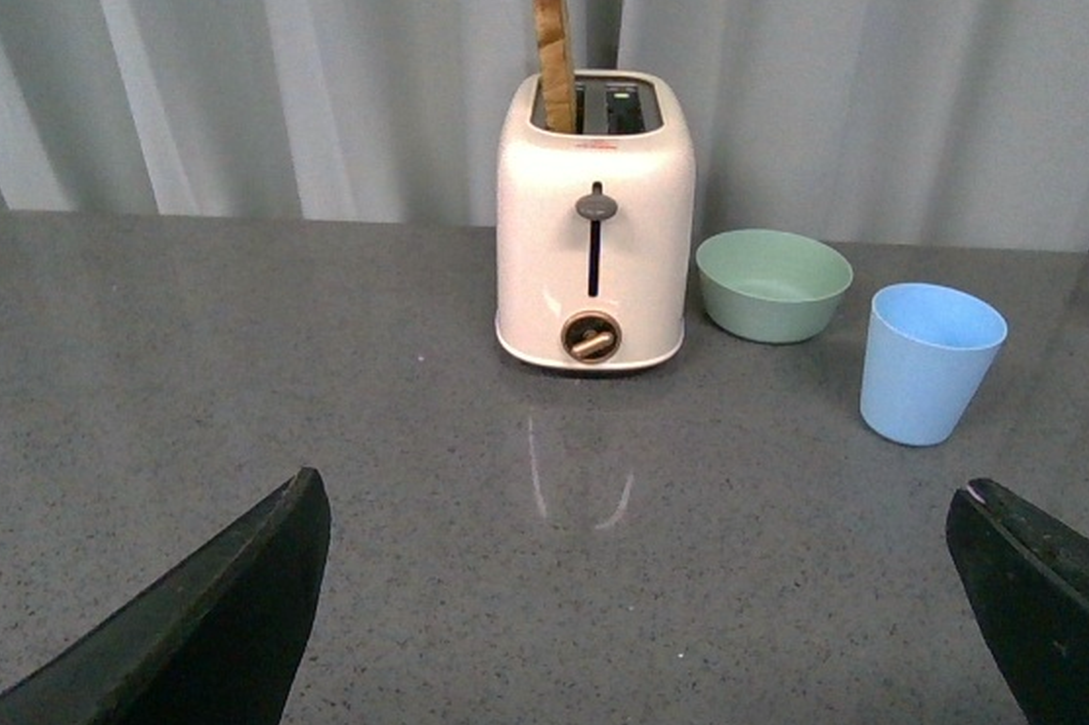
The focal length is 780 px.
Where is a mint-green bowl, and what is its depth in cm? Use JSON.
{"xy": [773, 282], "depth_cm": 66.5}
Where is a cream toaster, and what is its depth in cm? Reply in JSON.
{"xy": [593, 225], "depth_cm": 47.3}
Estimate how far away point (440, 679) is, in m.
0.346
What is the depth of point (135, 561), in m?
0.402
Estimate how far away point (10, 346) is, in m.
0.578
